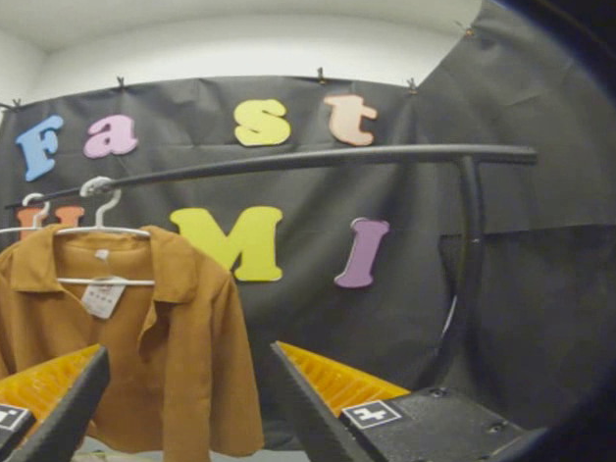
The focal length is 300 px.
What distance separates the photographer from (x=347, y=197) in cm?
91.2

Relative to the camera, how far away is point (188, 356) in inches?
14.36

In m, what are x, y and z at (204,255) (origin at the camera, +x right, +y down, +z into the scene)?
(-0.149, 0.040, 0.408)

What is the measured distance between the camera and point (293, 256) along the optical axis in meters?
0.899

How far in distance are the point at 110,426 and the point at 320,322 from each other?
67.7 cm

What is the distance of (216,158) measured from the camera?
90.7 centimetres

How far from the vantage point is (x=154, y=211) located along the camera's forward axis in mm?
872

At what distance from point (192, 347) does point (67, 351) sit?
0.194 metres

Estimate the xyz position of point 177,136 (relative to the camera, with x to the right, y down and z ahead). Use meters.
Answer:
(-0.415, -0.379, 0.902)

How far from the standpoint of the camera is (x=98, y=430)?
32.4 cm

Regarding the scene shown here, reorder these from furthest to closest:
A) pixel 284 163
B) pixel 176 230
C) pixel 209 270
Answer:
pixel 176 230, pixel 209 270, pixel 284 163

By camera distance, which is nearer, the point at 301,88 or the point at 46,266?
the point at 46,266

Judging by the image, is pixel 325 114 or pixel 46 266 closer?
pixel 46 266

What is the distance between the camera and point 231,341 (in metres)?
0.432

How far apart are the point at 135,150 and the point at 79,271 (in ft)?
2.334

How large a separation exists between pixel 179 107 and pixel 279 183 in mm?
483

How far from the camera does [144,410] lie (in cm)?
36.7
